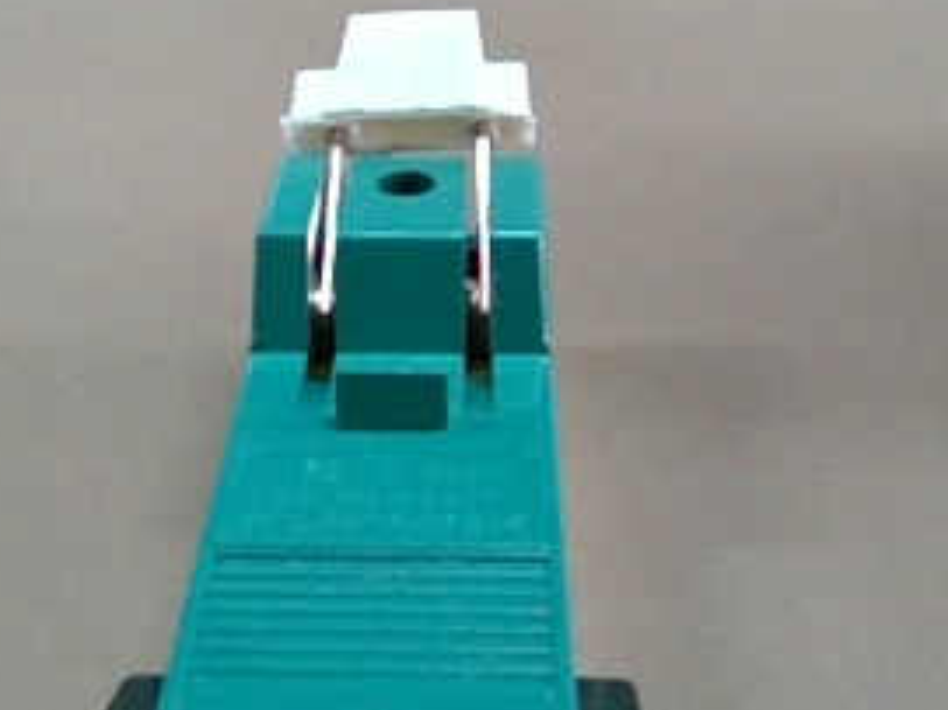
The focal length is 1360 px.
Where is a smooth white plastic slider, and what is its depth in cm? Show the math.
Pixel: (411, 82)
Opposite edges: (296, 86), (527, 75)
Size in pixels = √((527 − 296)² + (86 − 75)²) = 231 px
True size ≈ 3.7 cm
Depth = focal length × true size ÷ size in pixels = 1360 × 3.7 ÷ 231 = 21.8 cm
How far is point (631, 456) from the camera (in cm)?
22.1
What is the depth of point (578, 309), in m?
0.26
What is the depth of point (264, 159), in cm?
32.0
